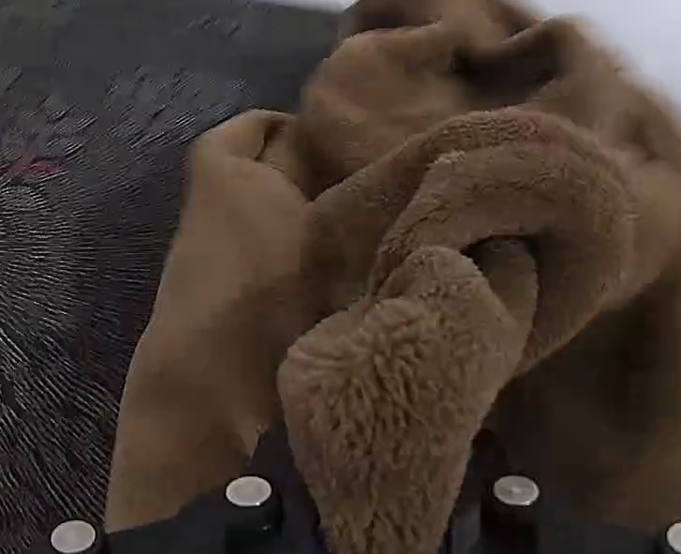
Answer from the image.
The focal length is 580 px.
Q1. What's the camera's distance to point (492,547) in m? A rough figure will do. Format: JSON
A1. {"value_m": 0.07}

Q2. What's the depth to point (372,430) in m? A rough figure will do. Format: JSON
A2. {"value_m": 0.08}

Q3. Can you measure point (420,431) to point (492,547) in m? A rough figure will do. Format: JSON
A3. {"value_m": 0.02}

Q4. Point (402,446) is how far from the camera in m? A rough figure will do. Format: JSON
A4. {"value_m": 0.08}

Q5. Camera-to-point (514,510) range in m? A rough figure will do. Format: JSON
A5. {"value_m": 0.07}

Q6. need distance point (514,510) to point (372,430)
I need it in m. A rough figure will do. Format: JSON
A6. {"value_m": 0.02}

Q7. Give me the range from the camera to point (420,431). I need it in m. A rough figure will do. Format: JSON
A7. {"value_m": 0.08}

